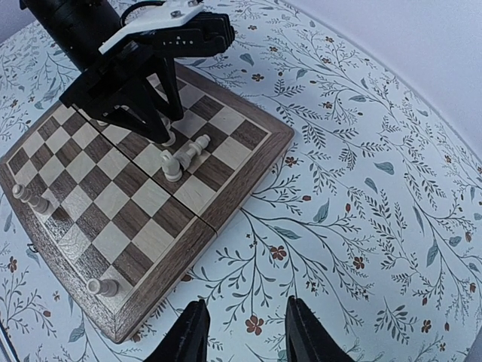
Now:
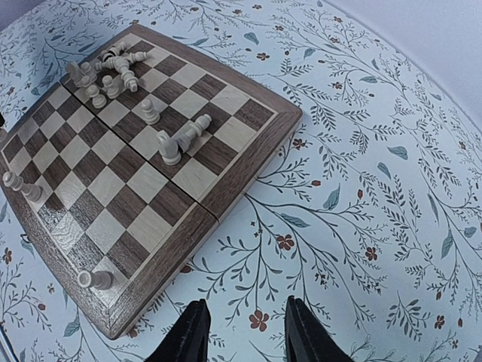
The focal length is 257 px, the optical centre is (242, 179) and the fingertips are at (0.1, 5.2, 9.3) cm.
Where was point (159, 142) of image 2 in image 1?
[163, 160]
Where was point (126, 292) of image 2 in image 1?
[131, 299]
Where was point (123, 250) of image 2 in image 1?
[128, 260]
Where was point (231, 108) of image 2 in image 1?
[228, 128]
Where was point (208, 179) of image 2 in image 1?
[208, 194]
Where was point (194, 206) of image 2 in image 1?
[195, 219]
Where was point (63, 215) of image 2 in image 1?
[70, 226]
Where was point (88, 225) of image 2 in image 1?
[94, 236]
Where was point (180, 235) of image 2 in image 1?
[182, 246]
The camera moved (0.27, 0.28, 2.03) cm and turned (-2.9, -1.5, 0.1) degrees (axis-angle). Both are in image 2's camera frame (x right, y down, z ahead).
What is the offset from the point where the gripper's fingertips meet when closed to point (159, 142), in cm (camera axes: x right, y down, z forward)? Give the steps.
In image 1: (163, 160)
Lens distortion: small
Without the rotation = (163, 160) rotated by (2.9, 1.5, -0.1) degrees = (170, 147)
Disparity in x = 170 - 159 = 11 px
Pixels from centre = 170 - 242 = -72 px
Depth = (focal length * move right - pixels from centre * move ahead) / disparity = (257 * 0.27 - (-72) * 2.03) / 11 = (69.39 - (-146.16)) / 11 = 215.55 / 11 = 19.6 cm
Right of the camera ≈ -6.5 cm
Down from the camera ≈ -2.9 cm
From the fingertips = (right, down, depth) - fingertips = (-6.5, -2.9, 19.6) - (0.1, 5.2, 9.3) = (-6.6, -8.1, 10.3) cm
Would closing now pinch that exact spot? no
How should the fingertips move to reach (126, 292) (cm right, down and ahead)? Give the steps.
In image 1: (131, 299)
Lens distortion: large, but it has little effect on this depth
Without the rotation = (131, 299) rotated by (2.9, 1.5, -0.1) degrees = (141, 283)
Disparity in x = 141 - 126 = 15 px
Pixels from centre = 141 - 242 = -101 px
Depth = (focal length * move right - pixels from centre * move ahead) / disparity = (257 * 0.27 - (-101) * 2.03) / 15 = (69.39 - (-205.03)) / 15 = 274.42 / 15 = 18.3 cm
Right of the camera ≈ -9.6 cm
Down from the camera ≈ 9.4 cm
From the fingertips = (right, down, depth) - fingertips = (-9.6, 9.4, 18.3) - (0.1, 5.2, 9.3) = (-9.7, 4.2, 9.0) cm
Would closing now pinch that exact spot? no
